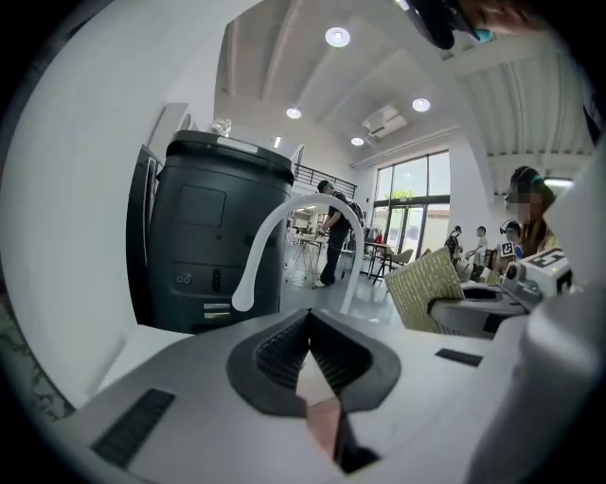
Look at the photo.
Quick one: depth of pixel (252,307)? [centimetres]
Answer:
52.6 centimetres
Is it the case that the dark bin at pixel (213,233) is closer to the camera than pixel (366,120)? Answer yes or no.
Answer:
yes
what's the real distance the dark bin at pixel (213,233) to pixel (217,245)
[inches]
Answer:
1.7 inches
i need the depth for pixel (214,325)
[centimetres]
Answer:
44.8 centimetres
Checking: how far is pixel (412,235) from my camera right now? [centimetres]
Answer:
386.9 centimetres
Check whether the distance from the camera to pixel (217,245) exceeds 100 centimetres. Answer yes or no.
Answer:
no
